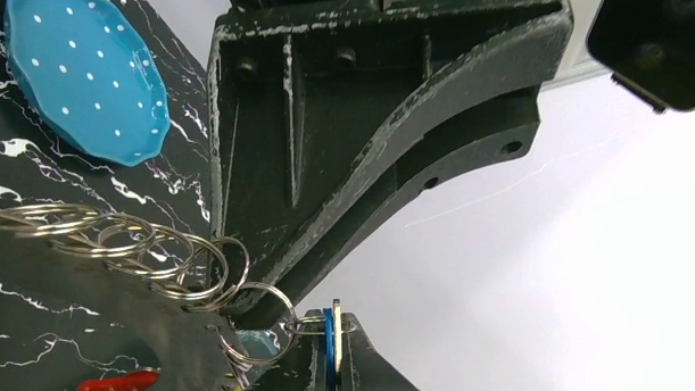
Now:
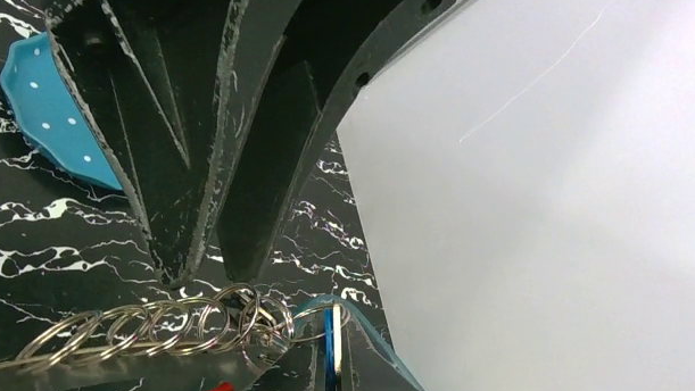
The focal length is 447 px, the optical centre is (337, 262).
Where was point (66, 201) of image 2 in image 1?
[27, 144]
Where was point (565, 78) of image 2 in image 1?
[504, 207]
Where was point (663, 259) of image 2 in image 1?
[544, 380]
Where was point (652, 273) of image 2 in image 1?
[532, 389]
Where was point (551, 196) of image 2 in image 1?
[468, 299]
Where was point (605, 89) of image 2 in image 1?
[532, 226]
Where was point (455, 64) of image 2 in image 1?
hidden
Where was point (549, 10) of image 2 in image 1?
hidden
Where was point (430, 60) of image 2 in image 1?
hidden
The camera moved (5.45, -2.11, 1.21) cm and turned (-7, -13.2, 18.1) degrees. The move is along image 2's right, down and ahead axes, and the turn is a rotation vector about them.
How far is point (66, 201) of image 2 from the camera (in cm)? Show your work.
In image 1: (27, 144)
Lens distortion: small
Corrected for the turn = (27, 144) rotated by (7, 13.2, -18.1) degrees = (128, 182)
Disparity in x = 128 - 66 = 62 px
Pixels from centre = 128 - 337 = -209 px
Depth = (focal length · move right - pixels from centre · move ahead) / disparity = (447 · 5.45 - (-209) · 1.21) / 62 = (2436.15 - (-252.89)) / 62 = 2689.04 / 62 = 43.4 cm
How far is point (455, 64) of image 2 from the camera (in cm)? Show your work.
In image 1: hidden, so can't triangulate
Depth by eye ≈ 75.5 cm
